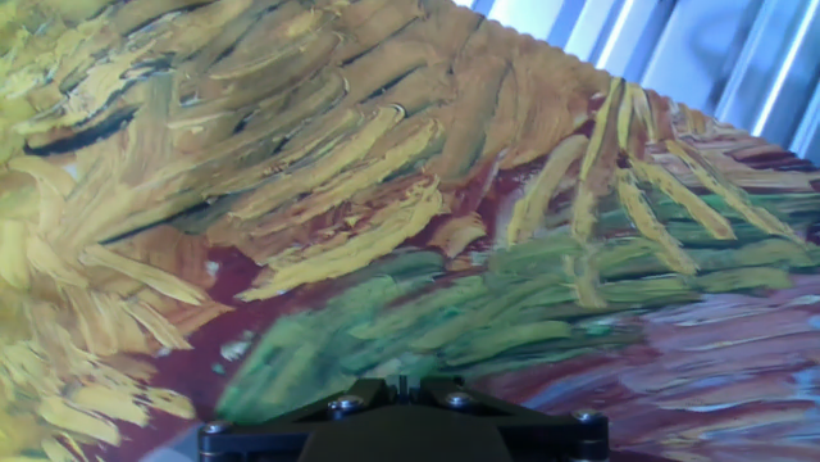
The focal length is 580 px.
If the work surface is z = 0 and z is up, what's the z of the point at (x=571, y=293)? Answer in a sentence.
Relative to the work surface, the height of the point at (x=571, y=293) is 0.0cm.
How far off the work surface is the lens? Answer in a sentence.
The lens's height over the work surface is 27.2cm.
